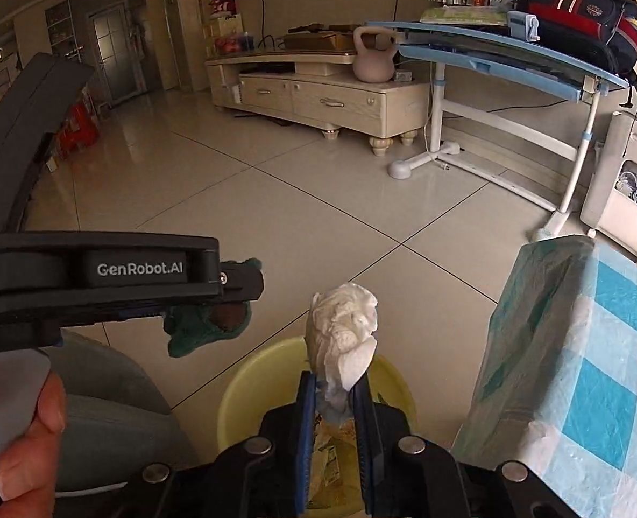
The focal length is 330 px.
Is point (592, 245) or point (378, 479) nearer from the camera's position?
point (378, 479)

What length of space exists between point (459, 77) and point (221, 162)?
3.669 feet

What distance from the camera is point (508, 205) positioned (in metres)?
1.024

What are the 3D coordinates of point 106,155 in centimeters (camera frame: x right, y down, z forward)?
(-156.0, -81.5, 200.5)

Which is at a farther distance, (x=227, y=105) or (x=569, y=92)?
(x=227, y=105)

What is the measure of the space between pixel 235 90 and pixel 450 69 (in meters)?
1.332

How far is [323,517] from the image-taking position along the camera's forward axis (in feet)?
0.778

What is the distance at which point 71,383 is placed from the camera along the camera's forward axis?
1.277ft

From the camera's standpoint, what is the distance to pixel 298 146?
4.880ft

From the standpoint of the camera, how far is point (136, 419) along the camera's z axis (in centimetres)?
35.9

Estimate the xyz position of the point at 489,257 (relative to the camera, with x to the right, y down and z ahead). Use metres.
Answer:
(0.473, -0.016, 0.836)

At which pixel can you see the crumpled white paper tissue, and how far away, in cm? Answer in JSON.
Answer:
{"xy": [344, 326], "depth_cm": 12.2}

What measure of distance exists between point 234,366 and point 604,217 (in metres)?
1.192

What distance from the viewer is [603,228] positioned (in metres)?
0.805

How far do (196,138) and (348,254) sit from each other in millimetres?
1432

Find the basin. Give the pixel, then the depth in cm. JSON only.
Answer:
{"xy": [248, 387], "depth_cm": 37.1}

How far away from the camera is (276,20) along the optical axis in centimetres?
180.6

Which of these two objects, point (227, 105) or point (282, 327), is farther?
point (227, 105)

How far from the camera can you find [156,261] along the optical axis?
8.8 cm

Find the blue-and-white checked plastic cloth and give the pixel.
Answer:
[630, 371]
